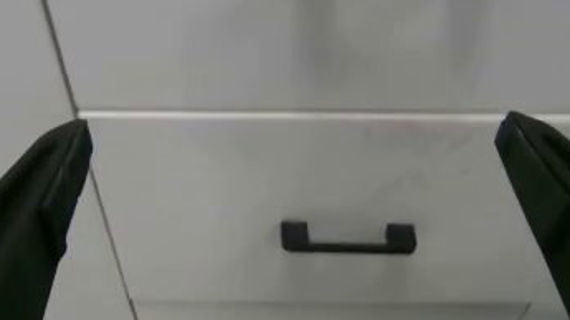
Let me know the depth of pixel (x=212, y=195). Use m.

The camera is 0.400 meters from pixel (x=212, y=195).

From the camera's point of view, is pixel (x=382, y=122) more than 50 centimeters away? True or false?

false

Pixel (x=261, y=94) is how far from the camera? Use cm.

Somewhere near 34.5 centimeters.

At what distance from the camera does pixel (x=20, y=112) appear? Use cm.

Roughly 34.6 centimeters from the viewpoint.

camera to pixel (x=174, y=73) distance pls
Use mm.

It's roughly 332 millimeters from the lens.

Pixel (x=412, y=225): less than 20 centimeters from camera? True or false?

false

